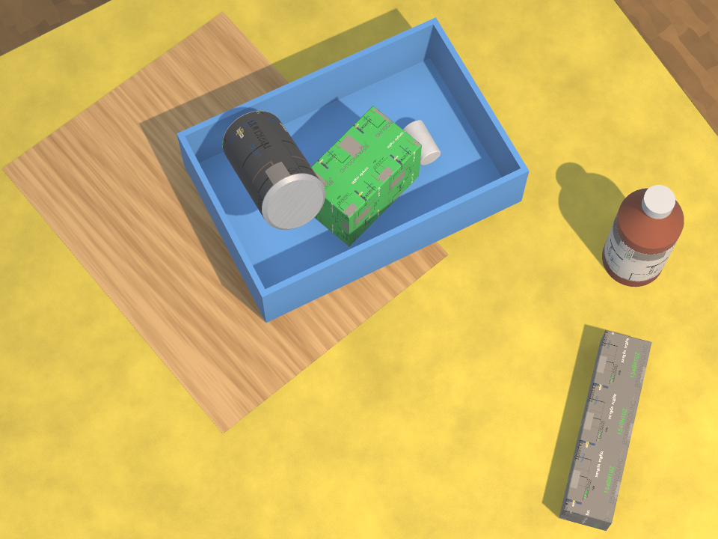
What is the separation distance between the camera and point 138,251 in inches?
63.34

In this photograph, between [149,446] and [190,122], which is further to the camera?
[190,122]

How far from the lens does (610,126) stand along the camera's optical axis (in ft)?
5.465

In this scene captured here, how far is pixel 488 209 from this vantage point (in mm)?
1607

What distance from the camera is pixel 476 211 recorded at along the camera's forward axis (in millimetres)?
1593

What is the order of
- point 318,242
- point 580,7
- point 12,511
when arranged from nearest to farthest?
point 12,511
point 318,242
point 580,7

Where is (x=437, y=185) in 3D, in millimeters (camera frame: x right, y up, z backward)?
(83, 89, -1635)

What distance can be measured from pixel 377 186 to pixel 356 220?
4.1cm

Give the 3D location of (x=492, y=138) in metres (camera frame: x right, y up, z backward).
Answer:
(0.139, 0.136, -1.609)

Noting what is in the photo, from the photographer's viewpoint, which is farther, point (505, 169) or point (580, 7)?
point (580, 7)

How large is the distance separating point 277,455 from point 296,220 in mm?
234

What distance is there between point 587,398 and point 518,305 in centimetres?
12.2

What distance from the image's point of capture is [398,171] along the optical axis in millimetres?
1565

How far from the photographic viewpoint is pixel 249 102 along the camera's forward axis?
1589 millimetres

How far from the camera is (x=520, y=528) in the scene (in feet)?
4.940

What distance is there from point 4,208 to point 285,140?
324mm

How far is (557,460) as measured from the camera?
1531 millimetres

